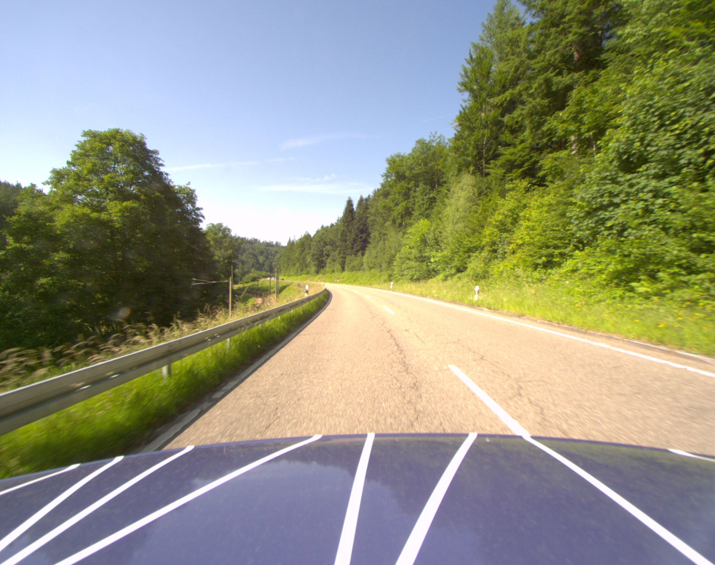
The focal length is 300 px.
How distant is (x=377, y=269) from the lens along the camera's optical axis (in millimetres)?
63956

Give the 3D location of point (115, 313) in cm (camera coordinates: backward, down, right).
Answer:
(-3312, 324, -2540)

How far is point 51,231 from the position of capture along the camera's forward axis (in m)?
29.4

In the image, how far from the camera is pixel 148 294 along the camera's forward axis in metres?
36.3

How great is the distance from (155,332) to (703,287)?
147ft

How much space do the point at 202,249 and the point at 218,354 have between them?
55.5 metres

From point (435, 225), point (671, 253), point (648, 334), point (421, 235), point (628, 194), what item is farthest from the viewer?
point (421, 235)

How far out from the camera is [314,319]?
1323cm

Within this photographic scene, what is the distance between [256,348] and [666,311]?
10041 mm

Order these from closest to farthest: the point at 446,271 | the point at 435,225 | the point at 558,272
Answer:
1. the point at 558,272
2. the point at 446,271
3. the point at 435,225

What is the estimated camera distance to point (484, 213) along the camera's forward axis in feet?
79.6

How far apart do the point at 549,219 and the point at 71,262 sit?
38567mm

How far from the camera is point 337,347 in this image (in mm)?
7630

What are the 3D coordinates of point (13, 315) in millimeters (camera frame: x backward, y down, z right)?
(-27557, 2905, -29541)

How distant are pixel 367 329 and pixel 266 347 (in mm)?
3638

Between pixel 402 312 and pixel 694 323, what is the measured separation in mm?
9779

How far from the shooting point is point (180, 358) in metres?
4.64

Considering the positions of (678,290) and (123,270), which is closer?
(678,290)

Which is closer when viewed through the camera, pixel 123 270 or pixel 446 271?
pixel 446 271

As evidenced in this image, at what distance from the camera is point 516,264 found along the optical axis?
16.2 metres

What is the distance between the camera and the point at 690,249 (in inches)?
294

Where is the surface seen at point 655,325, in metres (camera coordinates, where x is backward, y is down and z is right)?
(-5.94, 0.90, 6.19)
